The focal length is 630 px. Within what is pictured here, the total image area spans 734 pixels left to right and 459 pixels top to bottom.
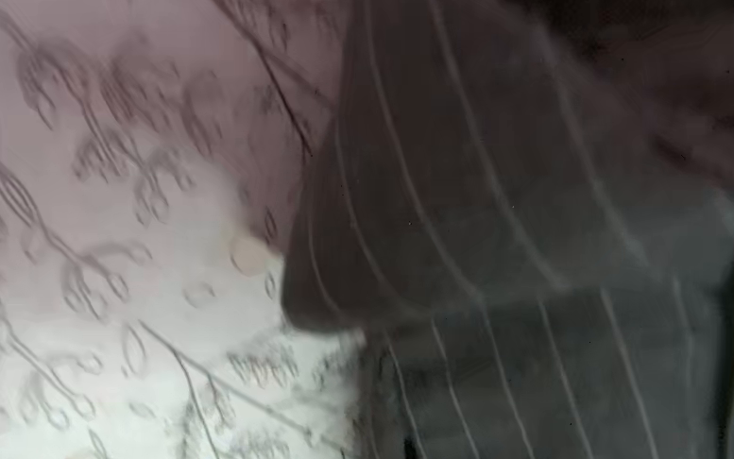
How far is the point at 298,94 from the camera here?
0.125 meters

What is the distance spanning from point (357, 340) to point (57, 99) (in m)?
0.084

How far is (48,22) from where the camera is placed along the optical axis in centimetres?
9.6

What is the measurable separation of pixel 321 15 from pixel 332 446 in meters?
0.094

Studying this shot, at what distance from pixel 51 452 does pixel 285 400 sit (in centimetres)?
5.1

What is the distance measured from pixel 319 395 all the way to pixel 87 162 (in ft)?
0.244

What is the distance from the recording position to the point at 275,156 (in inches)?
4.94

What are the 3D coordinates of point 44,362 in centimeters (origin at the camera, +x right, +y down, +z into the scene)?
(-6.1, 2.4, 11.1)

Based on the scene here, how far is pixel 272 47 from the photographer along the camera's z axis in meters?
0.119

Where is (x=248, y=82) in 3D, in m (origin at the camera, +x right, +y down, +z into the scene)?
(-0.023, -0.026, 0.118)

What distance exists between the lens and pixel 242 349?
0.439 ft

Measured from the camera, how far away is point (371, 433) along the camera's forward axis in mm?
146

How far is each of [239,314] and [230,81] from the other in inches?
1.78

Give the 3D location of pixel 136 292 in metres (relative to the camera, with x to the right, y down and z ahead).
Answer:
(-0.045, 0.012, 0.117)

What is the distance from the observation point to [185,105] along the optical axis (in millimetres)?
113

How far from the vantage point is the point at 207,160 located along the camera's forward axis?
11.8 centimetres

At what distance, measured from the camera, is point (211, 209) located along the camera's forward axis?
0.121m
